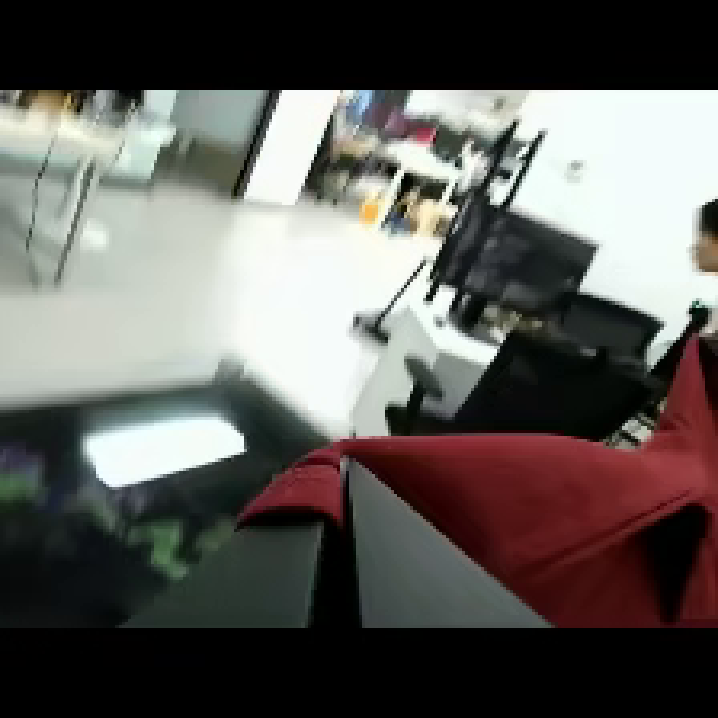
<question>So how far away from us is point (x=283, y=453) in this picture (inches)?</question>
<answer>Roughly 54.6 inches from the viewpoint.</answer>
